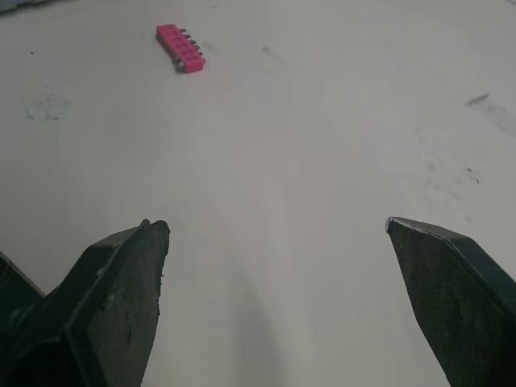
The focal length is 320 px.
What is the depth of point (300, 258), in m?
0.173
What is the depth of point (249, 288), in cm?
15.8
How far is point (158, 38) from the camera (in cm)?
24.3
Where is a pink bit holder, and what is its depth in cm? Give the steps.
Location: (179, 47)
Opposite edges: (168, 55), (193, 40)
Span in the image = sqrt((193 - 168)**2 + (55 - 40)**2) = 29 px
Actual span ~ 2.3 cm
Distance from the camera = focal length * actual span / span in the image = 320 * 2.3 / 29 = 25.4 cm
